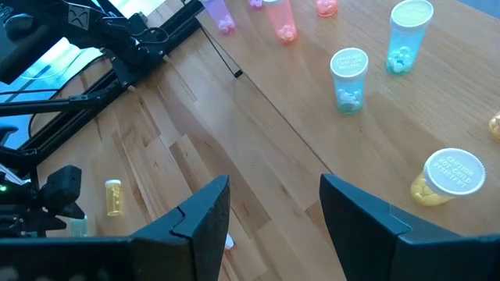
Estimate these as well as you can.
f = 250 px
Prompt: Hey, can you tell me if the blue-green bottle at (349, 80) is wider than 1 centimetre? (yes/no)
Response: Yes.

Prompt: To get the yellow bottle at (447, 177) onto the blue-green bottle at (349, 80), is the required image direction down or up?
Response: Up.

Prompt: one word, left or right: which side of the yellow bottle at (447, 177) is the blue-green bottle at (349, 80) on in the picture?
Response: Left.

